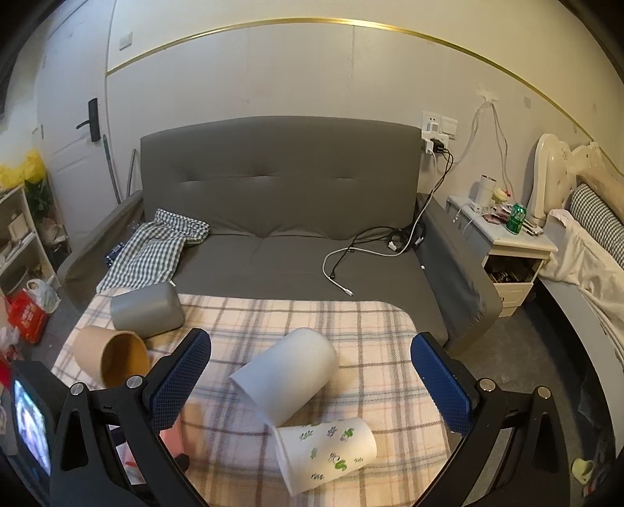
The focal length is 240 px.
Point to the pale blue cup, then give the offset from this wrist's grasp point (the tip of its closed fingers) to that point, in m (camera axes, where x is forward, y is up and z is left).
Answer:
(288, 374), offset (0.076, -0.068, 0.022)

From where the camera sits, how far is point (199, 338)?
0.093 meters

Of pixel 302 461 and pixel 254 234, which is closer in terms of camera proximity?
pixel 302 461

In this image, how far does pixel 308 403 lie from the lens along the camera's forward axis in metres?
0.239

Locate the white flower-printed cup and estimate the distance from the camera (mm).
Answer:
(327, 452), 147 mm

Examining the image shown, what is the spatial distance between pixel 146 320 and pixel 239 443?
0.198 m

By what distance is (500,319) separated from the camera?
3.114ft

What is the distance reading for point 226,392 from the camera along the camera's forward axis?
24.2 centimetres

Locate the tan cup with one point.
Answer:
(109, 361)

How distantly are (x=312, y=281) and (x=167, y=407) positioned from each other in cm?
65.5

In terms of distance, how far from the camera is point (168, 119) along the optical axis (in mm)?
771

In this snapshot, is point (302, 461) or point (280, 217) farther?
point (280, 217)

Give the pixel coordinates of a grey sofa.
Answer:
[280, 218]

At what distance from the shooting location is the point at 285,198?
2.793 ft

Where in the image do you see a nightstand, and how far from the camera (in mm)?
(503, 242), 643 mm

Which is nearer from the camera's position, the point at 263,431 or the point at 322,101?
the point at 263,431

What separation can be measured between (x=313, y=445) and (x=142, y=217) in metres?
1.143

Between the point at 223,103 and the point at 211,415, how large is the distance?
0.996 m

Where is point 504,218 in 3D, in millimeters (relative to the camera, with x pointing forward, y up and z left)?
(758, 183, -811)

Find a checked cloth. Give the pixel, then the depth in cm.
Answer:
[152, 250], 71.0 cm

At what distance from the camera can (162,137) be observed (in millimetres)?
748

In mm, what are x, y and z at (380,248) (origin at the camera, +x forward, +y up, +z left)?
(858, 51, -253)

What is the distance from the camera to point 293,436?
0.158 meters
